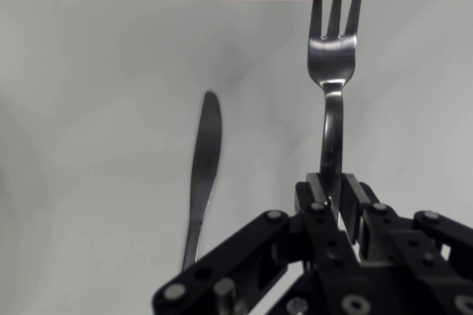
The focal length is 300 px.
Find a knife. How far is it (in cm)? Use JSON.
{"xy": [206, 162], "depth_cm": 20.8}
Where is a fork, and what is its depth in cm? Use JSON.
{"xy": [332, 65], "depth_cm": 16.4}
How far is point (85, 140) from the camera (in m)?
0.203
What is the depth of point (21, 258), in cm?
21.5
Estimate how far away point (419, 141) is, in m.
0.212
